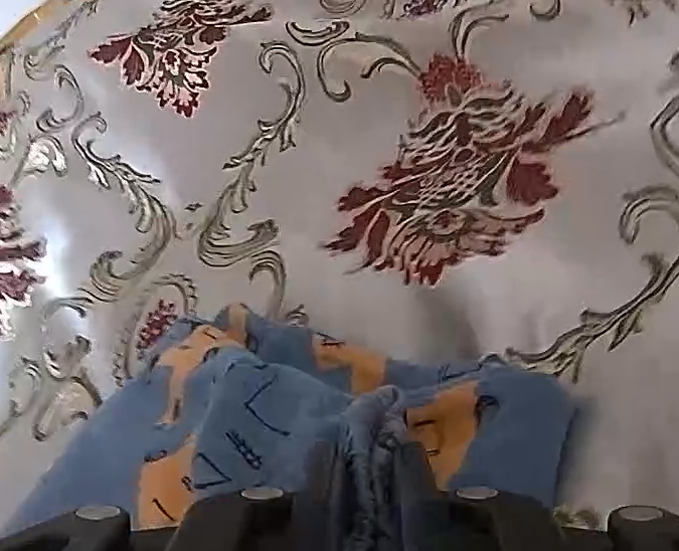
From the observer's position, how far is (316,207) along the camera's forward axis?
45.4 centimetres

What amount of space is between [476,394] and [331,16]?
395mm

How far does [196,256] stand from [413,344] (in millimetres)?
219

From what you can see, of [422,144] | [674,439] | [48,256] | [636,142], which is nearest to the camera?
[674,439]

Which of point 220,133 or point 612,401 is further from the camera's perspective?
point 220,133

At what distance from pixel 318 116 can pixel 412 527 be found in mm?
419

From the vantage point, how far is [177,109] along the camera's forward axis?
21.86 inches

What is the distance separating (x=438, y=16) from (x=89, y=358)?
0.299 meters

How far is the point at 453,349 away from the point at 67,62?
1.642ft

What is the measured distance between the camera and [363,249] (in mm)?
385

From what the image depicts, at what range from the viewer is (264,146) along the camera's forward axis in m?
0.510

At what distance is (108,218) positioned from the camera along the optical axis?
543 mm

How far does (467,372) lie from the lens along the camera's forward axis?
0.795 feet

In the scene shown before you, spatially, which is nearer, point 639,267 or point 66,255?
point 639,267

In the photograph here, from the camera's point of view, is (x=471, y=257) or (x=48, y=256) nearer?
(x=471, y=257)

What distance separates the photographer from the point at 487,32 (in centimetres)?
42.6

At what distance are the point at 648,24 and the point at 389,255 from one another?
0.629 ft

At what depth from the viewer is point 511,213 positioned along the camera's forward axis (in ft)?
1.047

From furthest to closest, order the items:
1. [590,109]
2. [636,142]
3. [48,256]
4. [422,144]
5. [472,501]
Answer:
[48,256]
[422,144]
[590,109]
[636,142]
[472,501]

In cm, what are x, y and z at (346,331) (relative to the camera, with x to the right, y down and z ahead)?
(0.3, 2.4, 32.9)

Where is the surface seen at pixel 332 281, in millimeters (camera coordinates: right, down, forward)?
(-3, 3, 373)

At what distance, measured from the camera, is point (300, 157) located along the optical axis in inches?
19.35

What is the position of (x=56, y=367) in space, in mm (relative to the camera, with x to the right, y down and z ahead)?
(-177, 57, 451)
